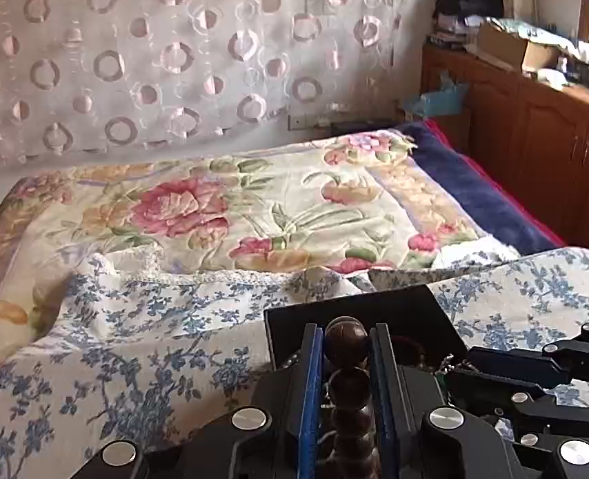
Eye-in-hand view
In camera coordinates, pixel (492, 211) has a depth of 1.036 m.
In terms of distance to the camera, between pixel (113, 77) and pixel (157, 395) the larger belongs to pixel (113, 77).
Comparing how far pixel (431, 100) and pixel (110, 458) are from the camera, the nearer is pixel (110, 458).
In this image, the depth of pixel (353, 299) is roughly 0.313 m.
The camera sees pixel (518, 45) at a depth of 1.435 m.
